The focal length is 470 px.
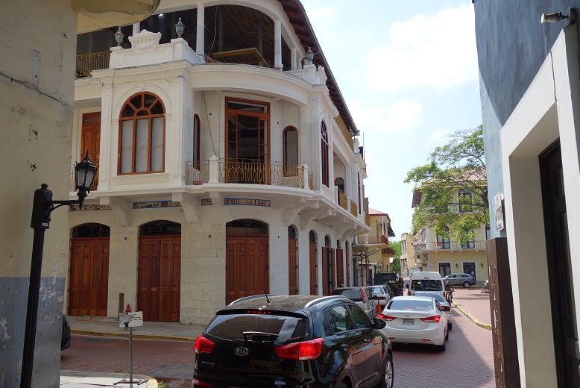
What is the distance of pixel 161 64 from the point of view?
16620mm

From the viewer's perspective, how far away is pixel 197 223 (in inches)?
678

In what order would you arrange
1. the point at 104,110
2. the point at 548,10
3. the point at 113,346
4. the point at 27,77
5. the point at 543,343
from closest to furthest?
1. the point at 548,10
2. the point at 543,343
3. the point at 27,77
4. the point at 113,346
5. the point at 104,110

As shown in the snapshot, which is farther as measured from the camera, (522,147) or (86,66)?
(86,66)

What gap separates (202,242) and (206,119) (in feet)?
15.4

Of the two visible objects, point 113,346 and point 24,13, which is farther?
point 113,346

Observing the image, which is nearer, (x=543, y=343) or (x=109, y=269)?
(x=543, y=343)

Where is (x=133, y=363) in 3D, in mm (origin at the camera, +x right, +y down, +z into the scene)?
(-3659, 3956, 11004)

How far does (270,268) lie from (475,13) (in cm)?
1285

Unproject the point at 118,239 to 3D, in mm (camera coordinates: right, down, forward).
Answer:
(-6575, 1726, 17992)

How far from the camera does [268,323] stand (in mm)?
5738

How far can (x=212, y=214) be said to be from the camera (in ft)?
56.4

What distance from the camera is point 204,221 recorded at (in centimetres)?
1721

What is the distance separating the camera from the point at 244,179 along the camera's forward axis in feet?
56.3

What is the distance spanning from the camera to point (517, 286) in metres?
4.56

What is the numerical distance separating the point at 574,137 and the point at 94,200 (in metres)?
17.6

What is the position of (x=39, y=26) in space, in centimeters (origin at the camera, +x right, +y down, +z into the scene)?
(-362, -241, 679)

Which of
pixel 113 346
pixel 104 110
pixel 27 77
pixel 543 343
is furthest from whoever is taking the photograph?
pixel 104 110

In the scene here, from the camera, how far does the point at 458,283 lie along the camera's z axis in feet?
170

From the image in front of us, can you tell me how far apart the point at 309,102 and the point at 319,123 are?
0.96 metres

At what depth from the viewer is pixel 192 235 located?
17250mm

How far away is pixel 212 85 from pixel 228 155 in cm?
301

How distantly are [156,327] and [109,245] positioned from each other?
405cm
